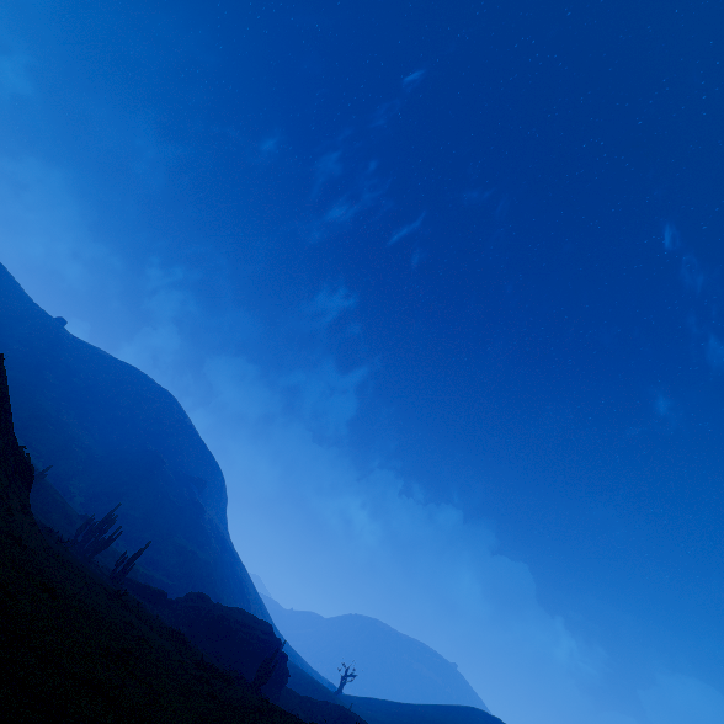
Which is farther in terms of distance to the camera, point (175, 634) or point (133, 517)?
point (133, 517)

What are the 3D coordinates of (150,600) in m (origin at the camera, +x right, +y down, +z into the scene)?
(-21.30, 24.02, 39.36)

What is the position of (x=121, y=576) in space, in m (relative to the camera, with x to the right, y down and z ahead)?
(-20.76, 18.53, 33.65)

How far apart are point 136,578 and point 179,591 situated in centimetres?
1644

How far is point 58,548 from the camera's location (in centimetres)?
2449

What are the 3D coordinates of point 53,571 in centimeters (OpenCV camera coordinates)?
(-1079, 734, 1362)

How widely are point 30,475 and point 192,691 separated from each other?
15.3m

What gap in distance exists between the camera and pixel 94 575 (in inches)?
984

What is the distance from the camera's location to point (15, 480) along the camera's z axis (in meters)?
16.8

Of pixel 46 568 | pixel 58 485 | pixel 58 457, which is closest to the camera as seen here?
pixel 46 568

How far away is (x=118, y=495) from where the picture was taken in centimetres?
7508

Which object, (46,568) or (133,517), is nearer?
(46,568)

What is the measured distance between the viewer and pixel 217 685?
1491cm

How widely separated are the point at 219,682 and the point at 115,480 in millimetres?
75485

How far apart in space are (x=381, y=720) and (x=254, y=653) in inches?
2014

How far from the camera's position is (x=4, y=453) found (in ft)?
53.0

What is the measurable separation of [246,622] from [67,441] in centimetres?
5844

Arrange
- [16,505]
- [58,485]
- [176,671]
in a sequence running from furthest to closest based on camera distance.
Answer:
[58,485] > [16,505] > [176,671]

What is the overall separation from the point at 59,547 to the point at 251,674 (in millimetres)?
24192

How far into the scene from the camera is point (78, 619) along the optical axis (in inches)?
371

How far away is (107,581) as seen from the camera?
2863cm

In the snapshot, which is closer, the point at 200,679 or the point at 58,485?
the point at 200,679

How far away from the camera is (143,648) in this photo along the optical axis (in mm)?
12098
